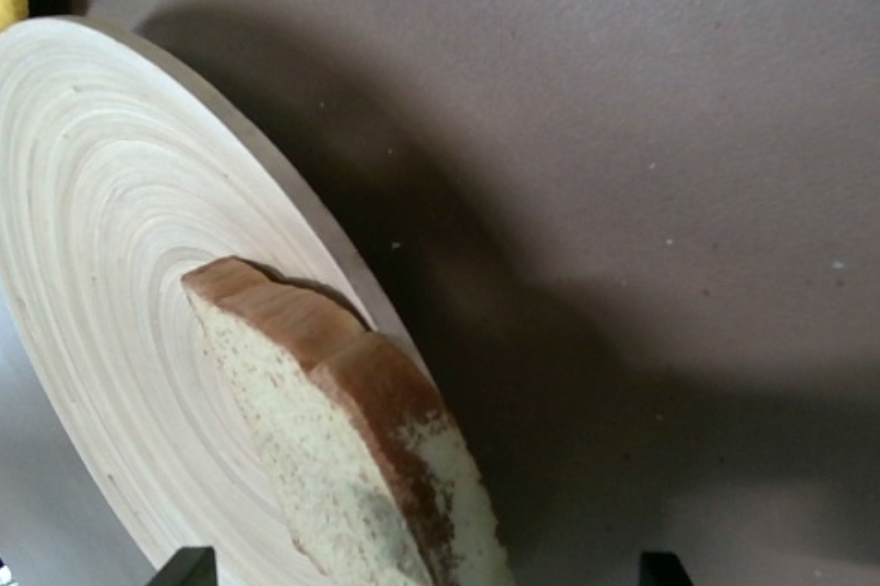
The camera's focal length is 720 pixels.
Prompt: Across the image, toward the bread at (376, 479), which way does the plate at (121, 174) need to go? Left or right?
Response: right

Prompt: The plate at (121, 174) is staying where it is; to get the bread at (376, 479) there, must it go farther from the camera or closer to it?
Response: farther

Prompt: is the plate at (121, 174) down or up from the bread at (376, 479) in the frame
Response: up

